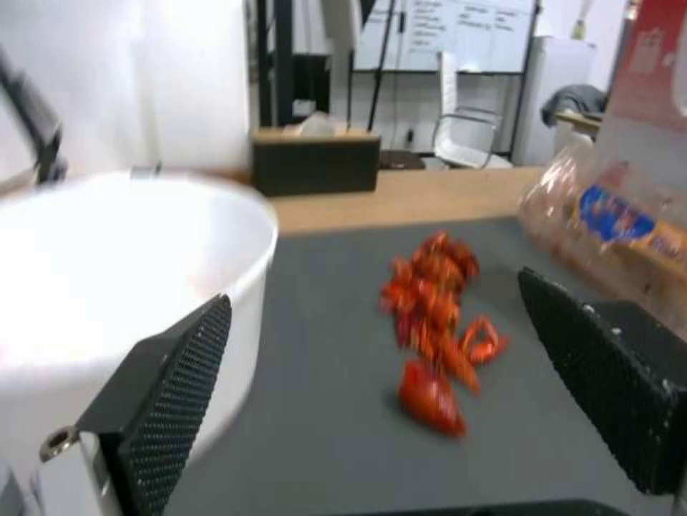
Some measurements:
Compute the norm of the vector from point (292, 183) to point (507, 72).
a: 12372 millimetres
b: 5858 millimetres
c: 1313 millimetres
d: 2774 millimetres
d

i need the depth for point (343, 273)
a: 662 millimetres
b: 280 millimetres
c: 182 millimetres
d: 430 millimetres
d

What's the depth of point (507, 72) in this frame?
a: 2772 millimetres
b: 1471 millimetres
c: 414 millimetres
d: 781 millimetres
a

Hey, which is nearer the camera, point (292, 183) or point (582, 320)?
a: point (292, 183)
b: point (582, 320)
b

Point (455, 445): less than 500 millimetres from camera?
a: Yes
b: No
a

